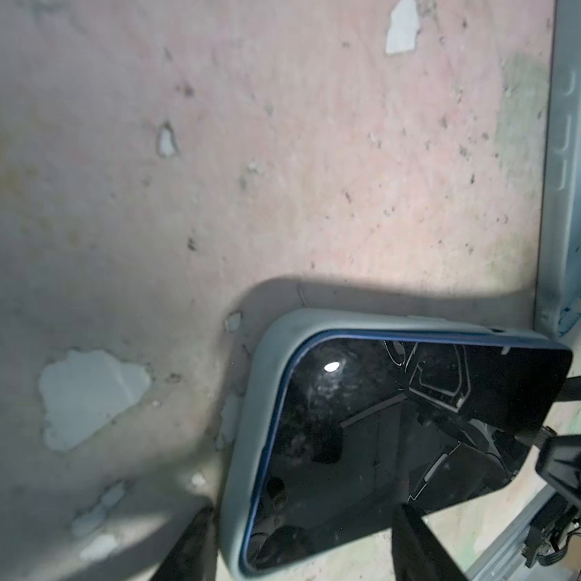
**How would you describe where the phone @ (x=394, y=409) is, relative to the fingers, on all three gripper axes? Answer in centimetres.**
Right: 2.7 centimetres, up: 2.2 centimetres, forward: 1.6 centimetres

